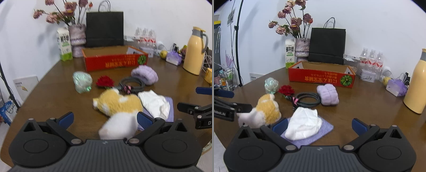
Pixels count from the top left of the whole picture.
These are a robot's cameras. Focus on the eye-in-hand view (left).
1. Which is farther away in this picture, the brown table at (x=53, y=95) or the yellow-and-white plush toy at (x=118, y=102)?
The brown table
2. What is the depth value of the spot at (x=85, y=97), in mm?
~286 millimetres
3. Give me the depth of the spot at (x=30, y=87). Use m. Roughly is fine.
~0.86 metres
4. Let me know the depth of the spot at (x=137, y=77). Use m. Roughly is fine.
~0.35 metres
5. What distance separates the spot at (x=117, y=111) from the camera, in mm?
~180 millimetres
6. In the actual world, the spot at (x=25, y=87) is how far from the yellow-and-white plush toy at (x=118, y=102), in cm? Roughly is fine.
~116 centimetres
